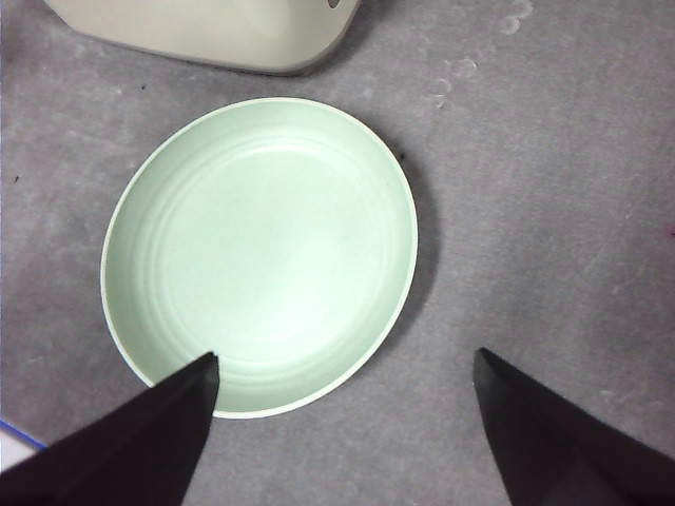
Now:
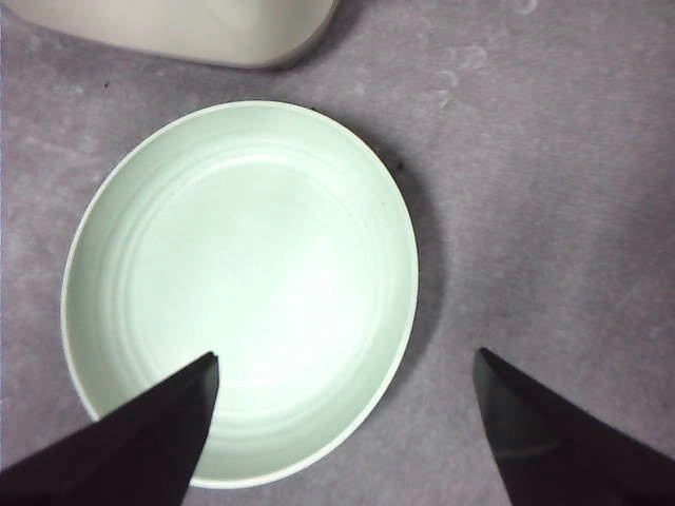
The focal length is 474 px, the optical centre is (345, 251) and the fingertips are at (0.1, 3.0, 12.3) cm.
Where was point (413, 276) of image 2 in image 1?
[413, 244]
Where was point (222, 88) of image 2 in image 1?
[247, 90]
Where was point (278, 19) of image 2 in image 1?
[303, 29]
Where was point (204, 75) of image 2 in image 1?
[231, 80]
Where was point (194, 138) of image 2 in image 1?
[223, 130]
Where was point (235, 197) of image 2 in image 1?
[257, 181]
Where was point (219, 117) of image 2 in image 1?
[246, 111]
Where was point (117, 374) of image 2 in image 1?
[149, 332]
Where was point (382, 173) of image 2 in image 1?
[388, 157]
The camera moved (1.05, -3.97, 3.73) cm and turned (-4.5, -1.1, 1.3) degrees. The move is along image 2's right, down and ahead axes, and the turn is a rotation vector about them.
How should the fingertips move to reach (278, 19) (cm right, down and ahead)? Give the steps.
Same point in image 1: (303, 29)
Lens distortion: small
With the camera's turn undone = (303, 29) rotated by (4.5, 1.1, -1.3) degrees = (305, -17)
Shift in y = -17 - 19 = -36 px
Pixels from centre = -17 - 251 = -268 px
Depth = (focal length * move down - pixels from centre * move ahead) / shift = (474 * (-3.97) - (-268) * 3.73) / (-36) = (-1881.78 - (-999.64)) / (-36) = -882.14 / (-36) = 24.5 cm
Right of the camera = (x - centre x) * depth / focal length = (278 - 345) * 24.5 / 474 = -3.5 cm
Down from the camera = (y - centre y) * depth / focal length = (19 - 251) * 24.5 / 474 = -12.0 cm
Offset = (right, down, depth) - fingertips = (-3.5, -12.0, 24.5) - (0.1, 3.0, 12.3) = (-3.6, -15.0, 12.2) cm
Between the fingers? no
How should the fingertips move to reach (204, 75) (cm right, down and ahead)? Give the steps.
Same point in image 1: (231, 80)
Lens distortion: small
With the camera's turn undone = (231, 80) rotated by (4.5, 1.1, -1.3) degrees = (233, 40)
Shift in y = 40 - 75 = -35 px
Pixels from centre = 40 - 251 = -211 px
Depth = (focal length * move down - pixels from centre * move ahead) / shift = (474 * (-3.97) - (-211) * 3.73) / (-35) = (-1881.78 - (-787.03)) / (-35) = -1094.75 / (-35) = 31.3 cm
Right of the camera = (x - centre x) * depth / focal length = (204 - 345) * 31.3 / 474 = -9.3 cm
Down from the camera = (y - centre y) * depth / focal length = (75 - 251) * 31.3 / 474 = -11.6 cm
Offset = (right, down, depth) - fingertips = (-9.3, -11.6, 31.3) - (0.1, 3.0, 12.3) = (-9.4, -14.6, 19.0) cm
Between the fingers? no
